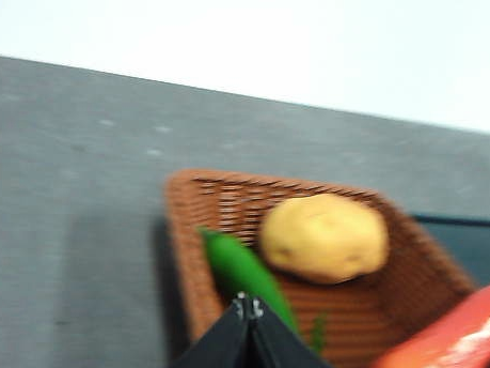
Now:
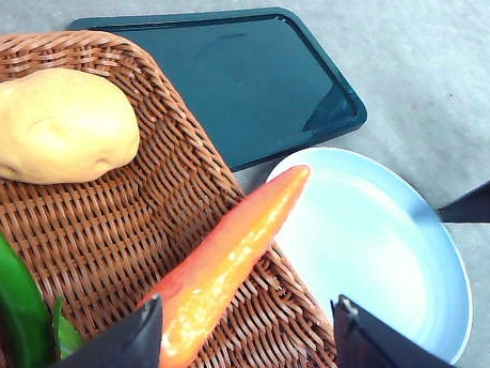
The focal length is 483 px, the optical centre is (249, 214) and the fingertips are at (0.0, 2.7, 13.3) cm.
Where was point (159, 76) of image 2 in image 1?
[402, 215]
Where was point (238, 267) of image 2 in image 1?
out of view
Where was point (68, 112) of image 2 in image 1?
[335, 214]
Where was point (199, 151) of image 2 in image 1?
[436, 265]
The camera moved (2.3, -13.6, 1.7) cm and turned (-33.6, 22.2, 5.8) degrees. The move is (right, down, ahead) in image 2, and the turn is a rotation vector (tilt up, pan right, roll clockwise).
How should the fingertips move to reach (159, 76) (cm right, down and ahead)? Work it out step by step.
Match in image 1: (402, 215)
Lens distortion: small
Corrected for the turn = (402, 215) rotated by (33.6, -22.2, -5.8) degrees = (198, -110)
Disparity in y = -110 − 76 = -186 px
Pixels from centre = -110 − 214 = -324 px
Depth = (focal length × move down − pixels from centre × move ahead) ÷ disparity = (483 × (-13.6) − (-324) × 1.7) ÷ (-186) = (-6568.8 − (-550.8)) ÷ (-186) = -6018 ÷ (-186) = 32.4 cm
Right of the camera = (x − centre x) × depth ÷ focal length = (159 − 249) × 32.4 ÷ 483 = -6.0 cm
Down from the camera = (y − centre y) × depth ÷ focal length = (76 − 214) × 32.4 ÷ 483 = -9.3 cm
Offset = (right, down, depth) − fingertips = (-6.0, -9.3, 32.4) − (0.0, 2.7, 13.3) = (-6.0, -12.0, 19.1) cm
Would the fingertips close on that exact spot? no
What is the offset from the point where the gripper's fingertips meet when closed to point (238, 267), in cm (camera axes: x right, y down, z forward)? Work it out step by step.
Match in image 1: out of view, so can't triangulate
Depth ≈ 26.0 cm
Right of the camera = (x − centre x) × depth ÷ focal length = (238 − 249) × 26.0 ÷ 483 = -0.6 cm
Down from the camera = (y − centre y) × depth ÷ focal length = (267 − 214) × 26.0 ÷ 483 = 2.9 cm
Offset = (right, down, depth) − fingertips = (-0.6, 2.9, 26.0) − (0.0, 2.7, 13.3) = (-0.6, 0.2, 12.7) cm
Would the fingertips close on that exact spot? no
